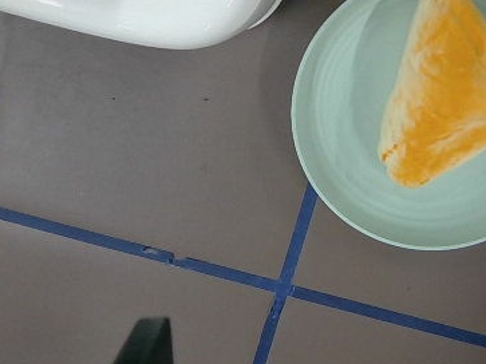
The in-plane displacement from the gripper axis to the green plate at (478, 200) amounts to 4.3 in right and 1.5 in down.
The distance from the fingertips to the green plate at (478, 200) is 12.2 in.
